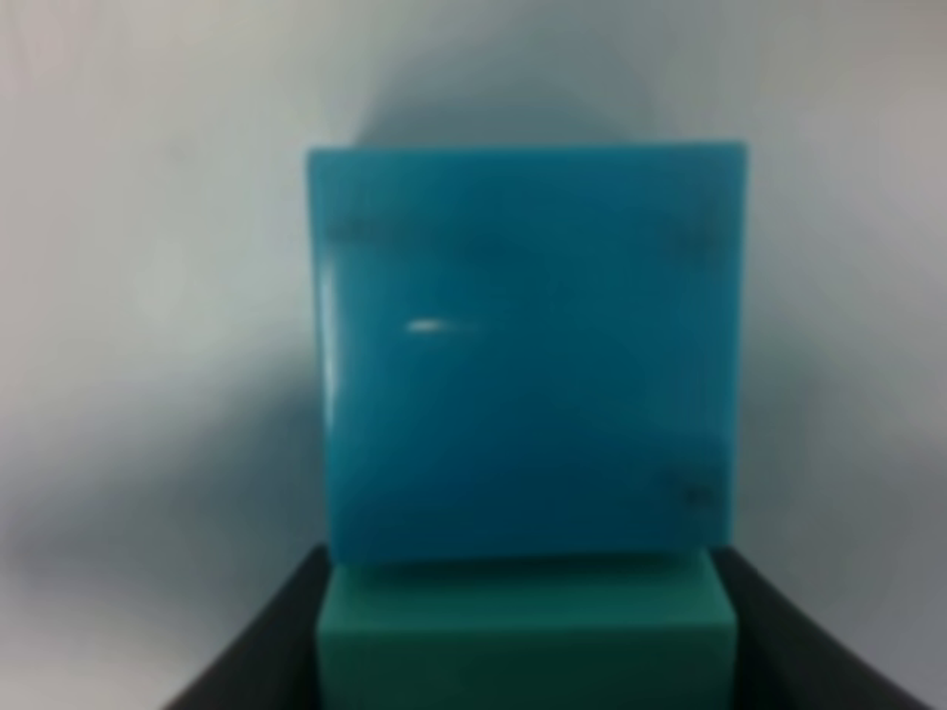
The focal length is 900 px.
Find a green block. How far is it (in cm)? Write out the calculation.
Pixel: (526, 636)
Edges: (318, 630), (736, 630)
Span in the image = 736 - 318 = 418 px
True span: about 4.0 cm
Depth = focal length * true span / span in the image = 900 * 4.0 / 418 = 8.6 cm
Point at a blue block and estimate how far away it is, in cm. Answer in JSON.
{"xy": [526, 348], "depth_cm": 8.5}
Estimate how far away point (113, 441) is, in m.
0.12
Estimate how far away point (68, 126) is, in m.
0.12
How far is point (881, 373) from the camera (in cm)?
12.1
